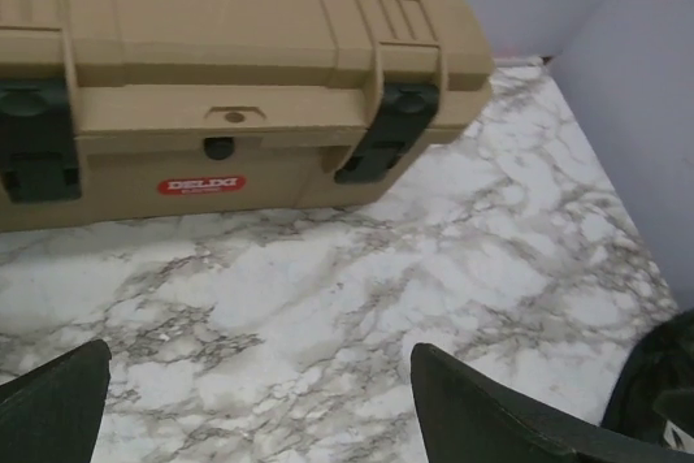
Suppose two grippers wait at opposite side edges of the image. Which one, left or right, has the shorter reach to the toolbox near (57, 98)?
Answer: Left
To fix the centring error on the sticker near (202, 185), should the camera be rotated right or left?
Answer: Left
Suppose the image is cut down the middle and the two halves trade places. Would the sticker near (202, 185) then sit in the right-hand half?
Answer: Yes
